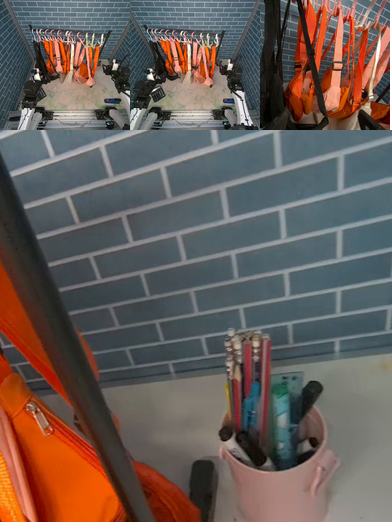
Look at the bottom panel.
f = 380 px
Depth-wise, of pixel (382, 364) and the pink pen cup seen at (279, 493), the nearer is the pink pen cup seen at (279, 493).
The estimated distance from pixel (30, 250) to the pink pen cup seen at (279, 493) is 31 centimetres.
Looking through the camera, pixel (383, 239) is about 53 centimetres away.
